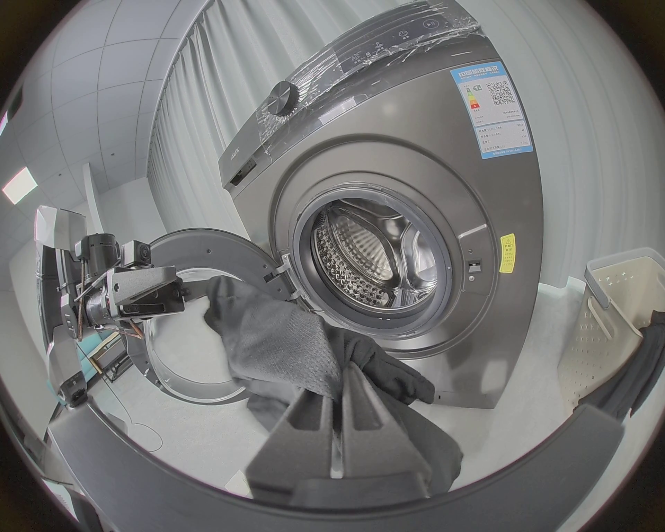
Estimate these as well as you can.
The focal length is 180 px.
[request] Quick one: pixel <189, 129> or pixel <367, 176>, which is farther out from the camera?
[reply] Pixel <189, 129>
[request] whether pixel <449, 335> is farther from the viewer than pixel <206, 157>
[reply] Nope
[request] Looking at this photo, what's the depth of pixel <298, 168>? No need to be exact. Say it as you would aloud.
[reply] Twenty-nine centimetres
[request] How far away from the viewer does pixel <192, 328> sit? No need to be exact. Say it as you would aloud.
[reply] Thirty-three centimetres
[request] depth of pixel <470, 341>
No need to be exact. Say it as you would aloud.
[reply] Twenty-six centimetres
